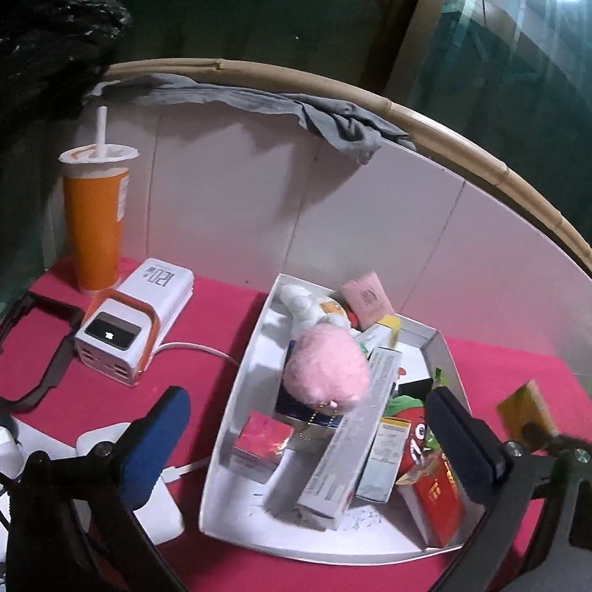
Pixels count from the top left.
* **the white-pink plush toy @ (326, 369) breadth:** 0.058 metres
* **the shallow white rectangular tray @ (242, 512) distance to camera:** 0.159 metres
